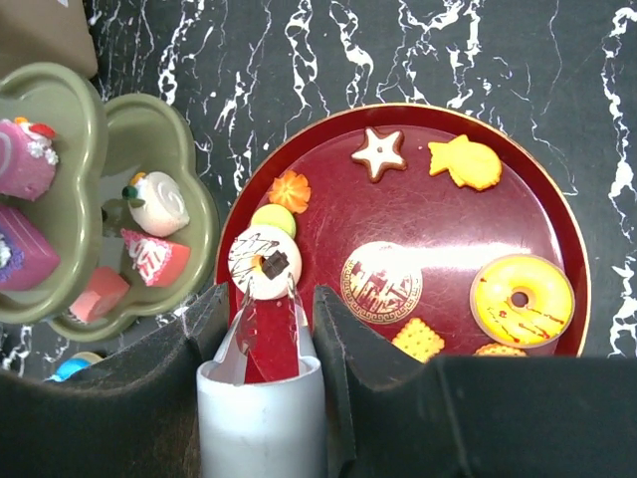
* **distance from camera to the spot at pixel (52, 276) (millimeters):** 327
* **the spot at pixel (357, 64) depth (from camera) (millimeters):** 411
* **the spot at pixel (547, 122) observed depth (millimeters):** 355
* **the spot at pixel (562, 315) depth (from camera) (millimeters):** 309
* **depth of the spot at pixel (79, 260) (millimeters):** 311
